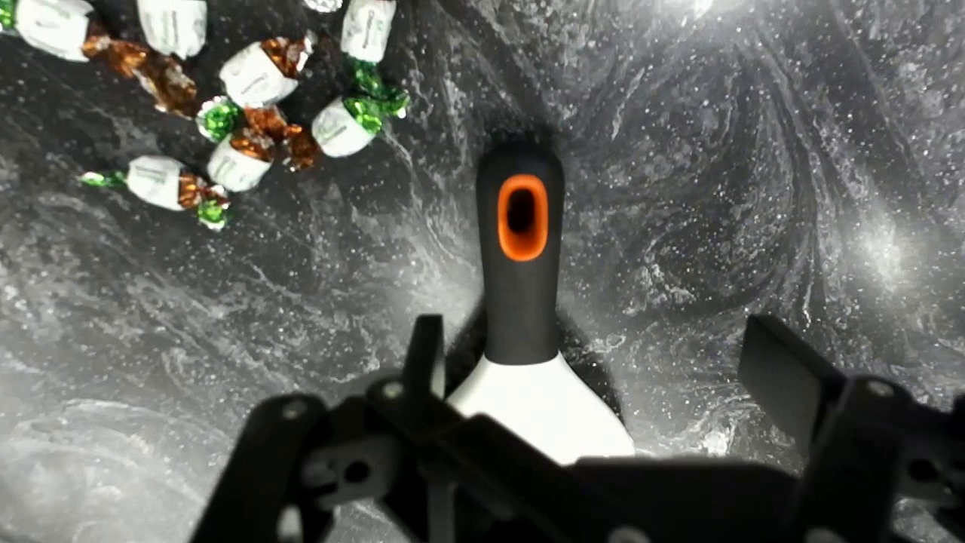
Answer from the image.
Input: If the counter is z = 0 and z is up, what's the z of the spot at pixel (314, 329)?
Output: 0.0 cm
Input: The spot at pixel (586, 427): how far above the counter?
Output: 2.6 cm
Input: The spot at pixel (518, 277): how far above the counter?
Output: 2.8 cm
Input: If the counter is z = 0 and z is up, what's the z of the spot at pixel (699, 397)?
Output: 0.0 cm
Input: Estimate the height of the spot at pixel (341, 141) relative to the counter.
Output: 1.6 cm
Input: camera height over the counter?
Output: 22.7 cm
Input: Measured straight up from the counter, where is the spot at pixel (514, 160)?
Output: 1.8 cm
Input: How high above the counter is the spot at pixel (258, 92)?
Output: 1.5 cm
